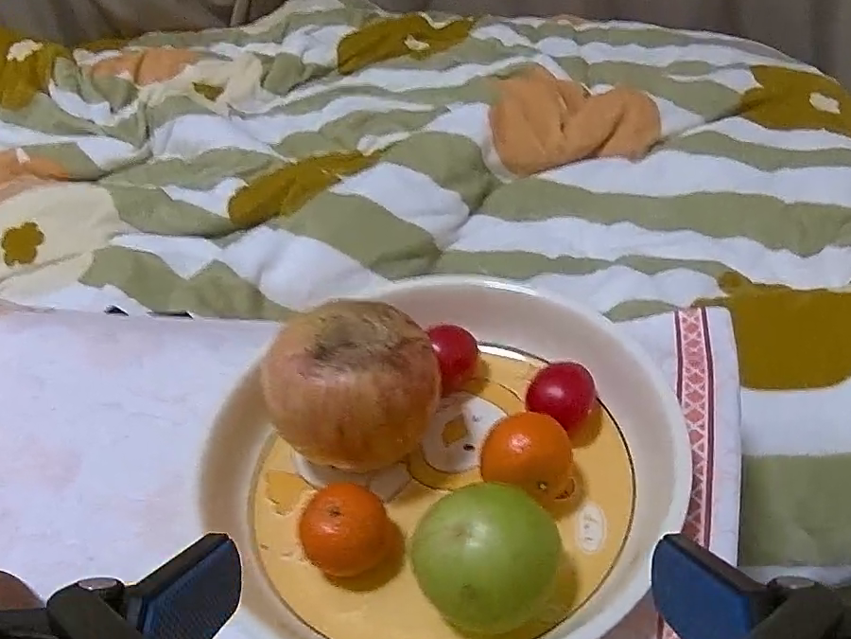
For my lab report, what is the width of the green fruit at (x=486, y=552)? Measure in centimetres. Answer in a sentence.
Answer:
The physical width of the green fruit at (x=486, y=552) comes out to 4.9 centimetres.
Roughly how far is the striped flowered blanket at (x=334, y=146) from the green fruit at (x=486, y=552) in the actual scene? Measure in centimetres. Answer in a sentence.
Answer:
Taking depth into account, the striped flowered blanket at (x=334, y=146) and the green fruit at (x=486, y=552) are 75.6 centimetres apart.
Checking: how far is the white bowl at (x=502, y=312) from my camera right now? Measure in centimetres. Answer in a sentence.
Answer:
The z-distance from the camera to the white bowl at (x=502, y=312) is 33.4 centimetres.
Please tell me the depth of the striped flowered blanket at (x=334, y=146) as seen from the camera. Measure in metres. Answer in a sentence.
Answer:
In camera coordinates, the striped flowered blanket at (x=334, y=146) has a depth of 0.871 metres.
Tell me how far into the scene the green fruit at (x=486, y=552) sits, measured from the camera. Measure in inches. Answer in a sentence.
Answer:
Relative to the camera, the green fruit at (x=486, y=552) sits at a depth of 8.8 inches.
